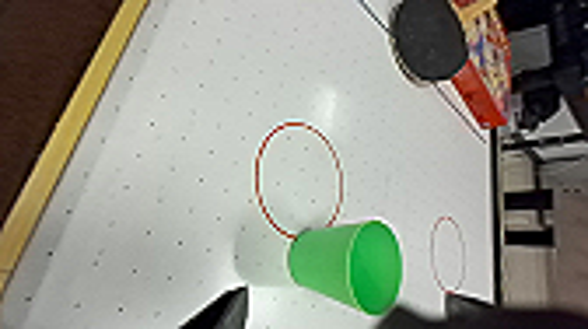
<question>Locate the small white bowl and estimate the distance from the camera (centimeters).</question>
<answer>I can't find the small white bowl in this picture.</answer>
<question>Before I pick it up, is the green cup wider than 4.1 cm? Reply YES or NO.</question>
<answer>YES</answer>
